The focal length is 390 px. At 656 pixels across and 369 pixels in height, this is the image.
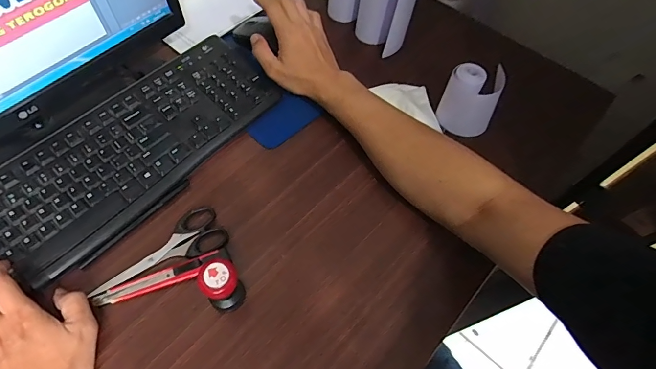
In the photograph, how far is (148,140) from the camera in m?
0.47

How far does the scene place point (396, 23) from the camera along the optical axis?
552 millimetres

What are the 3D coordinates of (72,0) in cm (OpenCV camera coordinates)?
(-26.5, -19.1, 38.2)

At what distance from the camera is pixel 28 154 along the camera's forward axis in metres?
0.44

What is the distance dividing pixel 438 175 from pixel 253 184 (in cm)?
21.9

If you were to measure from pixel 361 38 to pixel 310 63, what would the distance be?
0.534 ft

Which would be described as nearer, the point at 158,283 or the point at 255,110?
the point at 158,283

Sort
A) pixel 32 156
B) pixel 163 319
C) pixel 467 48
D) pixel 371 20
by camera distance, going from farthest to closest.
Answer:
pixel 467 48, pixel 371 20, pixel 32 156, pixel 163 319

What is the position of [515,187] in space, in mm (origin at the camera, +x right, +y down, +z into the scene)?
(189, 2, 411)

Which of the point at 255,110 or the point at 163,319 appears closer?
the point at 163,319

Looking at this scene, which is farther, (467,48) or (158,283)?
(467,48)

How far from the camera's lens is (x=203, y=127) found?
1.616 feet

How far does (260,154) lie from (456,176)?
0.24 meters

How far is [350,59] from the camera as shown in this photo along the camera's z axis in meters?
0.64

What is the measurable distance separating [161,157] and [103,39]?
5.89 inches

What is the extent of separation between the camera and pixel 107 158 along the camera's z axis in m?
0.45

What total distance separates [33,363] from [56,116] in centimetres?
31.7

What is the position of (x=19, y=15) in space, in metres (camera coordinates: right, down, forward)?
(-0.297, -0.163, 0.353)

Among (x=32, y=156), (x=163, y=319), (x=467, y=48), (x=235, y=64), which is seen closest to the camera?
(x=163, y=319)

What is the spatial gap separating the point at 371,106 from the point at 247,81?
0.18 meters

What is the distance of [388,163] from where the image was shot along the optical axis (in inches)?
18.83

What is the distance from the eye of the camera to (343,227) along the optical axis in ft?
1.78

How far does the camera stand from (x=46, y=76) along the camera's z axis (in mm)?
404
